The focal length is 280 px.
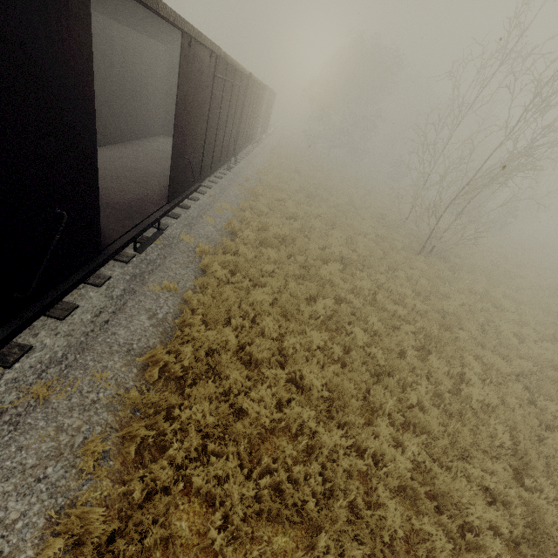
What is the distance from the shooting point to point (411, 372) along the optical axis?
22.6 feet

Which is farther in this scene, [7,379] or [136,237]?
[136,237]

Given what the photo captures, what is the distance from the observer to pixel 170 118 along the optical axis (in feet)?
42.1

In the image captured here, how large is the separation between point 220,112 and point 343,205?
37.9ft

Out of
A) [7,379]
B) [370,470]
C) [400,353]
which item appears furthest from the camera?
[400,353]

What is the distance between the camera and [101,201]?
19.7 ft

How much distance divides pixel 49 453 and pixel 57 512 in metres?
0.65

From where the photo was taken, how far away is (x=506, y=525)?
4.46 metres

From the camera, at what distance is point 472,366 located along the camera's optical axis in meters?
7.66

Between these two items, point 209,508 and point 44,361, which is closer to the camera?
point 209,508

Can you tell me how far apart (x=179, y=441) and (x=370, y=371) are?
456 centimetres

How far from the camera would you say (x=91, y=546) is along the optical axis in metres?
2.92

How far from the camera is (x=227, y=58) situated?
27.3 ft

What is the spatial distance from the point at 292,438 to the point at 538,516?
4.19m

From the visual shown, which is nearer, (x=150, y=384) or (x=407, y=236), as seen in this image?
(x=150, y=384)

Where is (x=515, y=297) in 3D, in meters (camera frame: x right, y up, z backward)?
(11.35, -0.90, -13.38)

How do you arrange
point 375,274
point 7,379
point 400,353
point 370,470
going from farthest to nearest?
point 375,274
point 400,353
point 370,470
point 7,379

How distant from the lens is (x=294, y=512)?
4.06 metres

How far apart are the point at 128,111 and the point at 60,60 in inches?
345

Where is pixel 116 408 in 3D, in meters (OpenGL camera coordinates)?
(-2.38, -1.90, -4.09)

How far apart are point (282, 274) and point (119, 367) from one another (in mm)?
5476
